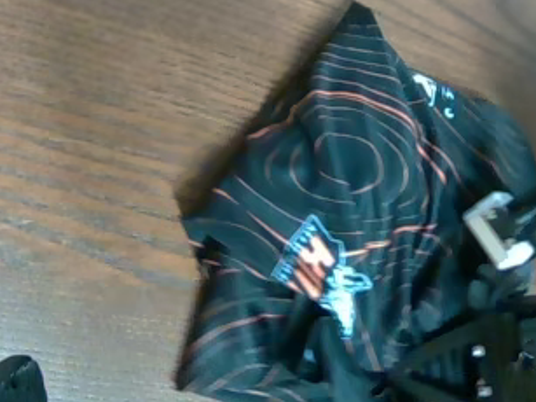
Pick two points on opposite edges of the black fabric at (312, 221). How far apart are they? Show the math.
Actual span ≈ 15.9 cm
Opposite edges: (229, 171), (460, 312)
Apparent span = √((460 − 229)² + (312 − 171)²) = 271 px
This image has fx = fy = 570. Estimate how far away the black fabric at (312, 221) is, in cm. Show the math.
Depth = focal length × actual span / apparent span = 570 × 15.9 / 271 = 33.4 cm
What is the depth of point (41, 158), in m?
0.294
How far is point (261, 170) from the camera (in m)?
0.313
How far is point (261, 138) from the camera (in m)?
0.323
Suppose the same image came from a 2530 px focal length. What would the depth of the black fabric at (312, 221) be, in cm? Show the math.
Depth = focal length × actual span / apparent span = 2530 × 15.9 / 271 = 148.4 cm
